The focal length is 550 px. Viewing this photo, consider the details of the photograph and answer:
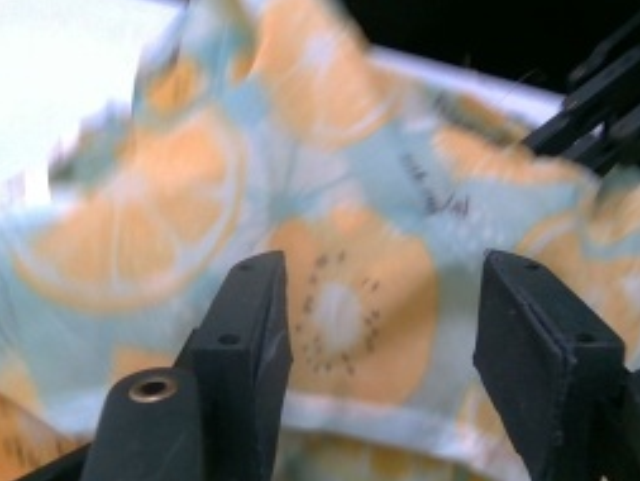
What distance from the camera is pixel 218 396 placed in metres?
0.071

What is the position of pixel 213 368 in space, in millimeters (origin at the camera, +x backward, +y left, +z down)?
(-71, 14, 17)

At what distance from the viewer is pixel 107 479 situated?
53 millimetres

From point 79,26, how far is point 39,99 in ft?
0.365

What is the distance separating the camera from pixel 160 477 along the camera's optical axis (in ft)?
0.177

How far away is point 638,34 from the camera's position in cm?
26.6

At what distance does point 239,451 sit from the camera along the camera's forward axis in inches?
2.86

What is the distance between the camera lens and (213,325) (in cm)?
7.6

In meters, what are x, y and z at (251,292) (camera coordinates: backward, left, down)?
(-0.085, 0.011, 0.008)

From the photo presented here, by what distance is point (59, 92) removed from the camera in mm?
348

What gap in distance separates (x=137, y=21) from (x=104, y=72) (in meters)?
0.091

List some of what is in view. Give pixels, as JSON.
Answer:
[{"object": "cloth", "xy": [327, 299]}]

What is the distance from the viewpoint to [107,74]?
372 mm

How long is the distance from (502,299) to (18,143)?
0.297 meters
